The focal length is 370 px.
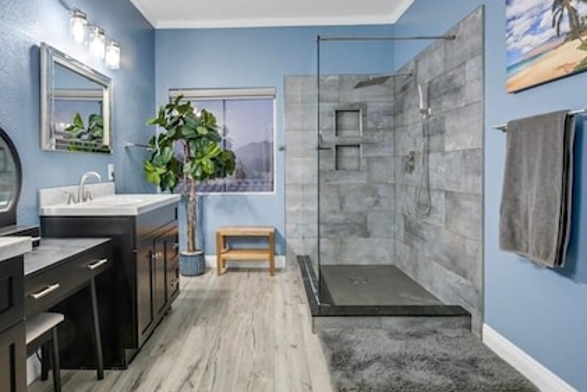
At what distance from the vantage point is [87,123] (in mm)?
2494

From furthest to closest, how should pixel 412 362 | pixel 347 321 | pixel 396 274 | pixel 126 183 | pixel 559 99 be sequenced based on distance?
pixel 396 274 > pixel 126 183 > pixel 347 321 > pixel 412 362 > pixel 559 99

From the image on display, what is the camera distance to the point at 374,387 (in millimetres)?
2019

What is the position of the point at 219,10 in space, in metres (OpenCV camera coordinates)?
(-0.78, -1.95, 3.69)

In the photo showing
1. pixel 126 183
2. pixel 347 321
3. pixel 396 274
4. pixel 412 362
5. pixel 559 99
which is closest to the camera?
pixel 559 99

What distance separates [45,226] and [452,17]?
3092 millimetres

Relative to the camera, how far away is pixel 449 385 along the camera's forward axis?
2.05 meters

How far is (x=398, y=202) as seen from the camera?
13.4 ft

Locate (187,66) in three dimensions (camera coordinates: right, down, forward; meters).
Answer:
(-1.21, -1.48, 4.01)

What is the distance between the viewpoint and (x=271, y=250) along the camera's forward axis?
3.91 m

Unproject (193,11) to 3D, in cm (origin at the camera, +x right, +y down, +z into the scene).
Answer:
(-107, -195, 369)

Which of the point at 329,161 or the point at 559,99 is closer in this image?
the point at 559,99

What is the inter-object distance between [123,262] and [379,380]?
1511 millimetres

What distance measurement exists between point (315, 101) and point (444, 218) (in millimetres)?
1882

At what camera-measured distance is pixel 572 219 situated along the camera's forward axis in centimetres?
178

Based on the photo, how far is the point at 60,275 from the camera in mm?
1606

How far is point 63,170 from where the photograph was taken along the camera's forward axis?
7.36 ft

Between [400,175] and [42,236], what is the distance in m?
3.21

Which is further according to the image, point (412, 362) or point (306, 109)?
point (306, 109)

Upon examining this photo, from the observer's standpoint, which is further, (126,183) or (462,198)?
(126,183)

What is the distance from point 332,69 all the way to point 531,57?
8.03ft

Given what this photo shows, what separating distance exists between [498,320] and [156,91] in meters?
3.73

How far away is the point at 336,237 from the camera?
13.8 ft
